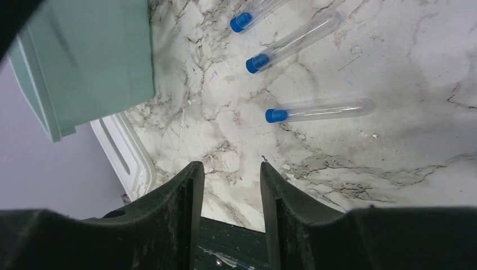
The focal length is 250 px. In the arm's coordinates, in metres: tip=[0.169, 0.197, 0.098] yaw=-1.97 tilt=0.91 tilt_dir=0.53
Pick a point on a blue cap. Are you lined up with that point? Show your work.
Blue cap: at (275, 115)
Spot straight below the gripper: (308, 131)
Gap right in the picture ≈ -0.024 m
Gap up in the picture ≈ 0.011 m
Picture right, in the arm's axes = (cos(yaw), sin(yaw)) = (cos(-1.97), sin(-1.97)) = (-0.389, -0.921)
Picture up, in the arm's axes = (-sin(yaw), cos(yaw)) = (0.921, -0.389)
Move = gap right · picture right + gap up · picture up = -0.024 · (-0.389, -0.921) + 0.011 · (0.921, -0.389) = (0.019, 0.018) m
Goal = tip + move = (0.169, 0.197) + (0.019, 0.018) = (0.188, 0.215) m
Length of the move = √(0.019² + 0.018²) = 0.026 m
Lined up (within 0.02 m)? 0.026 ≥ 0.02, so no
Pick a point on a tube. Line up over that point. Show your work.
Tube: at (323, 25)
Spot straight below the gripper: (308, 131)
Gap right in the picture ≈ 0.009 m
Gap up in the picture ≈ 0.082 m
Picture right, in the arm's axes = (cos(yaw), sin(yaw)) = (cos(-1.97), sin(-1.97)) = (-0.389, -0.921)
Picture up, in the arm's axes = (-sin(yaw), cos(yaw)) = (0.921, -0.389)
Move = gap right · picture right + gap up · picture up = 0.009 · (-0.389, -0.921) + 0.082 · (0.921, -0.389) = (0.072, -0.040) m
Goal = tip + move = (0.169, 0.197) + (0.072, -0.040) = (0.241, 0.157) m
Length of the move = √(0.072² + (-0.040)²) = 0.082 m
Already lined up (within 0.02 m)? 0.082 ≥ 0.02, so no
